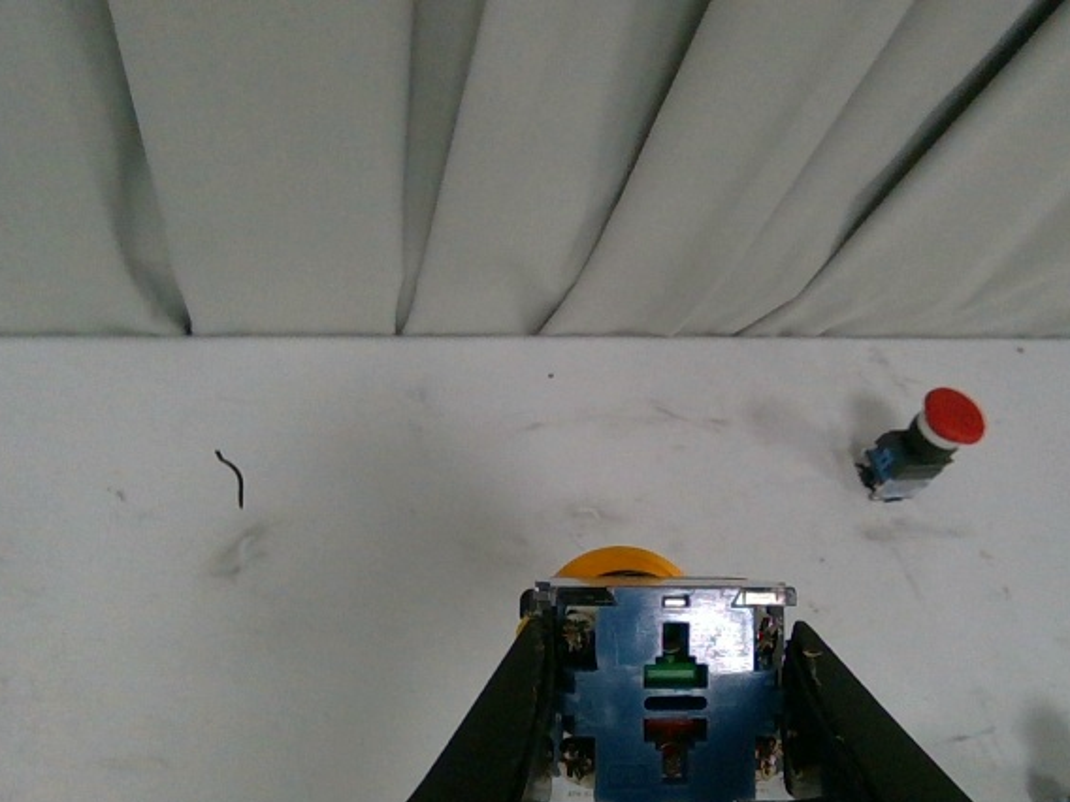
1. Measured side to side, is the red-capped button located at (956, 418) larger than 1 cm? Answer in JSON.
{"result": true}
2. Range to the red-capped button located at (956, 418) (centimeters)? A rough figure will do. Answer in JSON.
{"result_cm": 42}
